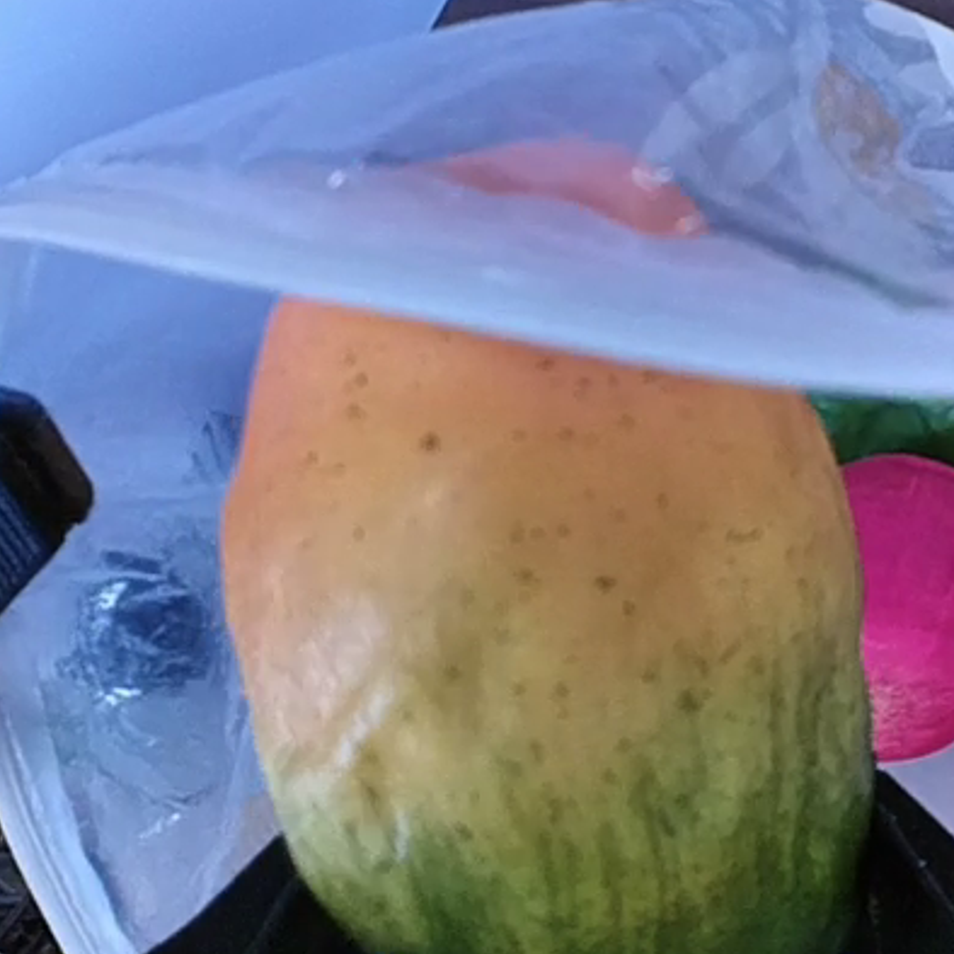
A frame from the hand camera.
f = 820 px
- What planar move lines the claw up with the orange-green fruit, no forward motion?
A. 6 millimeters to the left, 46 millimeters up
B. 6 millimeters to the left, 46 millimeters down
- A.
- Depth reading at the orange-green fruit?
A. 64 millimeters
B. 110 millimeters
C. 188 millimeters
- A.
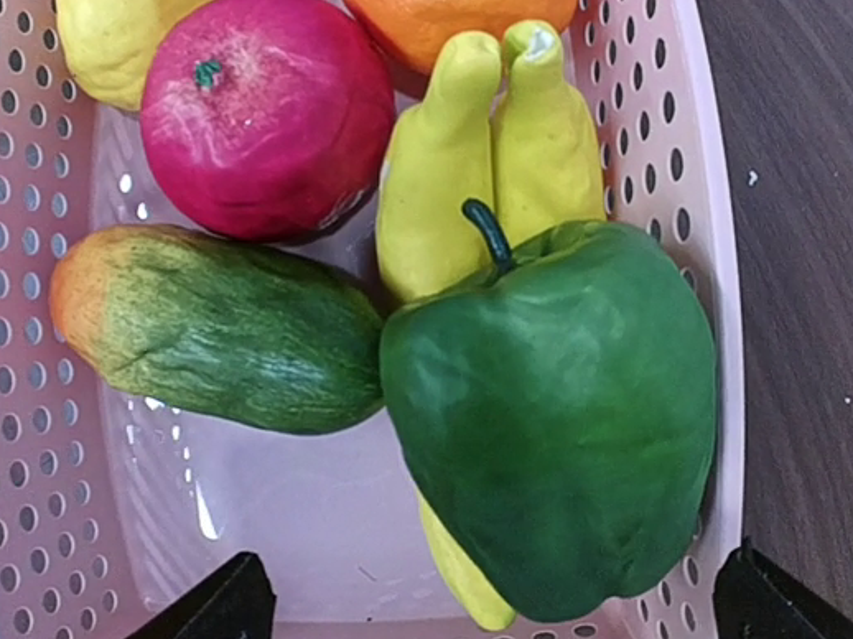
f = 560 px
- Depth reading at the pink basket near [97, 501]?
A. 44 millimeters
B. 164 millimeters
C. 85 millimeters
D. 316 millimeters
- B.
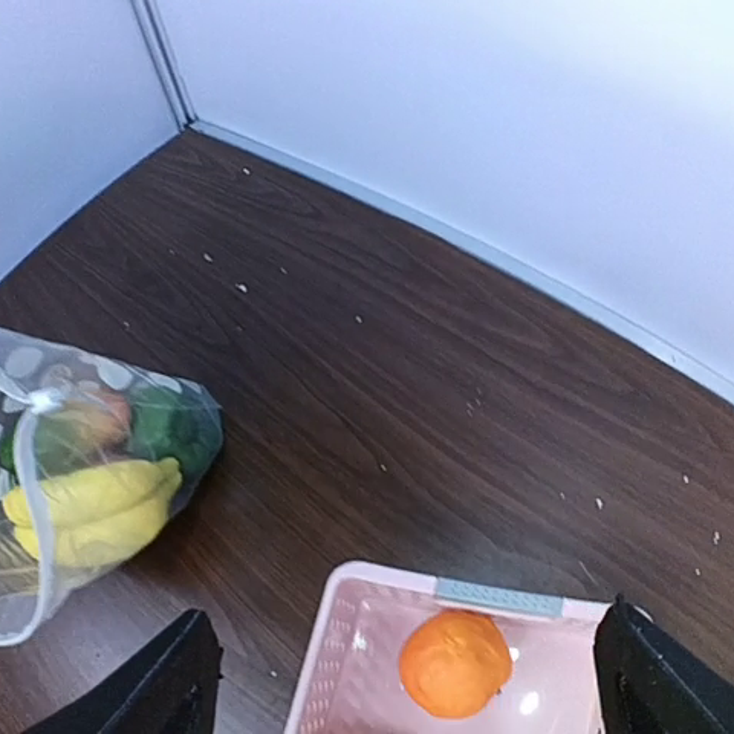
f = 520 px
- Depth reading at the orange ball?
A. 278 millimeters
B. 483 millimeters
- A.
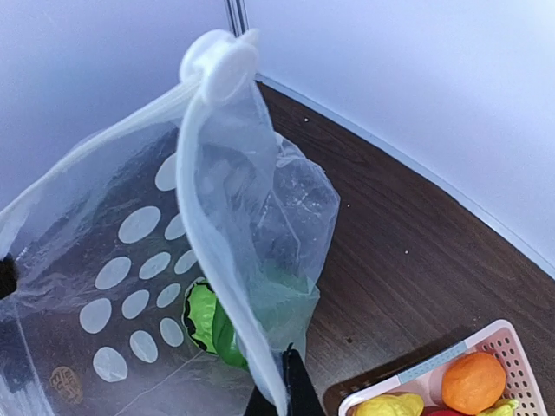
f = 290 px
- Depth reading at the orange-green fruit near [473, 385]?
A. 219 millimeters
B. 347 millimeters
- A.
